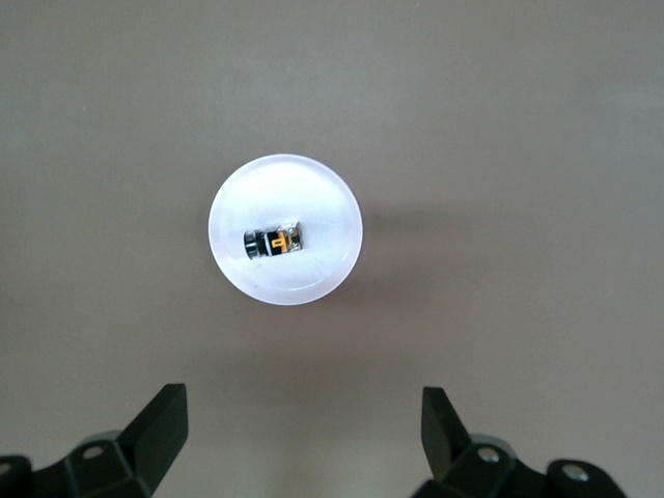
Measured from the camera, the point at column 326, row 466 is 57.7 cm away.
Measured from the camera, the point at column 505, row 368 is 55.0 cm away.
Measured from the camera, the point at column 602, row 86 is 47.2 cm away.
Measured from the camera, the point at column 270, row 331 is 52.9 cm away.
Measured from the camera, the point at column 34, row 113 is 45.9 cm away.
